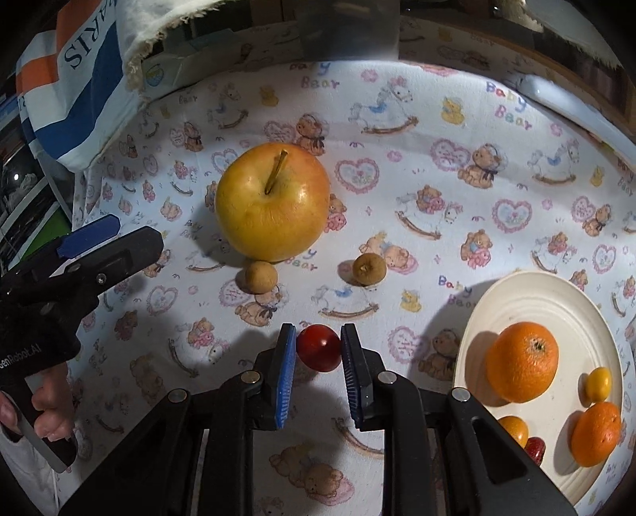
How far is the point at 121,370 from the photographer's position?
136 millimetres

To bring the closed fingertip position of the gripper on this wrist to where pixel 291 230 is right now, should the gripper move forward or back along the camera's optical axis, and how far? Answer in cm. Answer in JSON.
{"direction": "forward", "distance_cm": 2.1}

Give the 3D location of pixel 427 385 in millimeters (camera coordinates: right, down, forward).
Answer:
(66, 72, 125)

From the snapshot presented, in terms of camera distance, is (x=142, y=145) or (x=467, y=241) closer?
(x=467, y=241)

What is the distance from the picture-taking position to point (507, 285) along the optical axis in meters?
0.136

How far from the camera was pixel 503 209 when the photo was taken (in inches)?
5.69

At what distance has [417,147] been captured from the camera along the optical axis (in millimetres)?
145

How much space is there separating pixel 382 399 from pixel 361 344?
0.256ft

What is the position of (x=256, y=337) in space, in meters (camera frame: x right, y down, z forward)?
(-0.041, 0.047, 0.156)

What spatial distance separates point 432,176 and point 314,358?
0.147m

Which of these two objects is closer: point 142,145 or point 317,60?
point 317,60

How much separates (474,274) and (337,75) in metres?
0.182

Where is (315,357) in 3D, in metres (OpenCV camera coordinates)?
(-0.001, 0.043, 0.111)

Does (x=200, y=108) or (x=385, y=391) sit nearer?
(x=385, y=391)

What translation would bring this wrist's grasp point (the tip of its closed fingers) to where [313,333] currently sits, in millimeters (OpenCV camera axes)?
(-4, -5, -16)

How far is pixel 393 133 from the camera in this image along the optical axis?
14.3 centimetres

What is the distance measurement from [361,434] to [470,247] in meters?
0.163

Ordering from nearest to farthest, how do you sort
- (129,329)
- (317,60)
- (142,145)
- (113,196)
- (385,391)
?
(385,391), (317,60), (129,329), (142,145), (113,196)

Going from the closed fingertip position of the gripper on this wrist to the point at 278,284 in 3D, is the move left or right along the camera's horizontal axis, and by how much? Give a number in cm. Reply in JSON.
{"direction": "left", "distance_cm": 3.1}

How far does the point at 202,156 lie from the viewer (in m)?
0.217

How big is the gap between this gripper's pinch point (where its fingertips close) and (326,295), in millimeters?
48

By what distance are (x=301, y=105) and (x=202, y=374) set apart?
0.200 meters

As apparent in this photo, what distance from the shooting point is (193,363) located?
0.143 m

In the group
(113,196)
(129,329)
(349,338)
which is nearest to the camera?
(349,338)

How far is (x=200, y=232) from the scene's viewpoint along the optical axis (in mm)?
234

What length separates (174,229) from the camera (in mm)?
244

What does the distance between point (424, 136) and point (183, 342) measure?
0.733 feet
